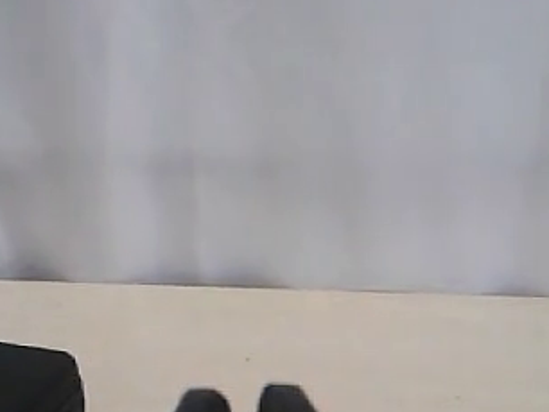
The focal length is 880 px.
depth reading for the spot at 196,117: 27 in
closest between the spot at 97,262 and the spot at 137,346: the spot at 137,346
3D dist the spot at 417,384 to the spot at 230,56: 11 in
